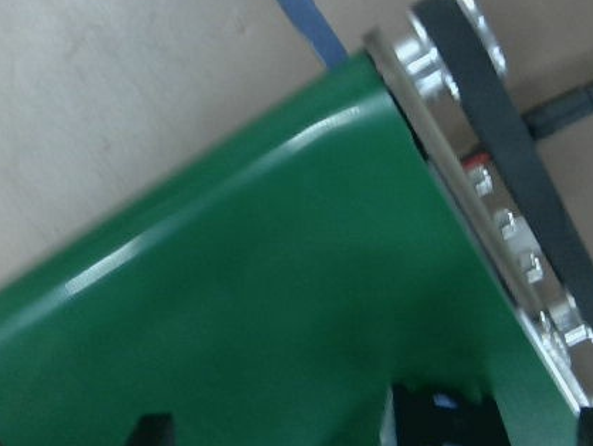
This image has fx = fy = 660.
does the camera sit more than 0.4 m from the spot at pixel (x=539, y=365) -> nope
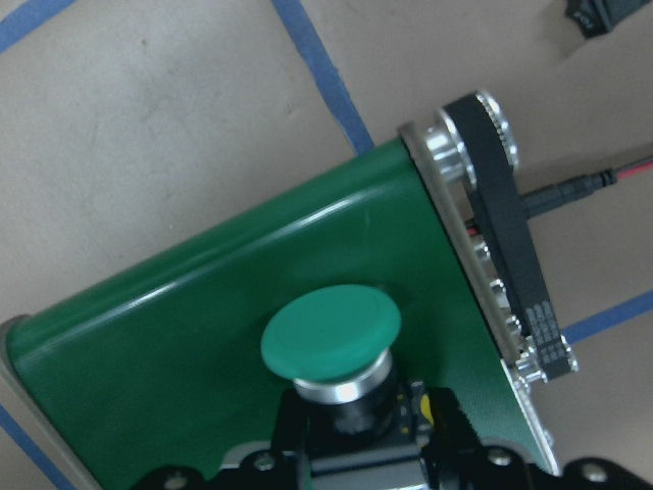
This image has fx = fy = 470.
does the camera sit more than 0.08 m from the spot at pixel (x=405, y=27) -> yep
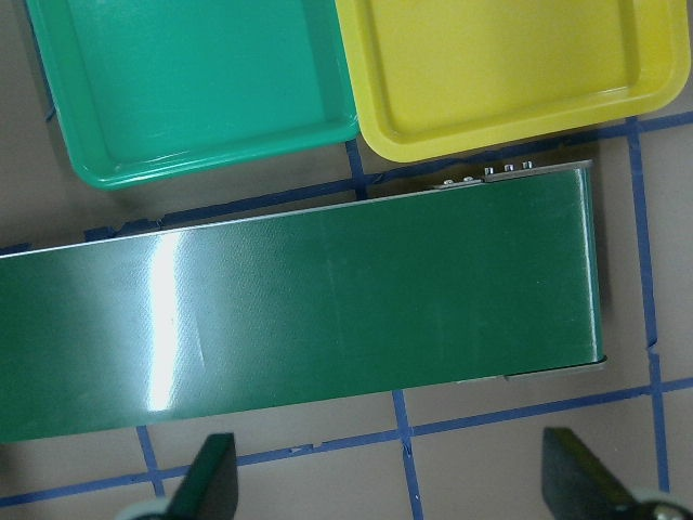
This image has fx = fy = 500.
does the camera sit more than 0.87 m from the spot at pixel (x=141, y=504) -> nope
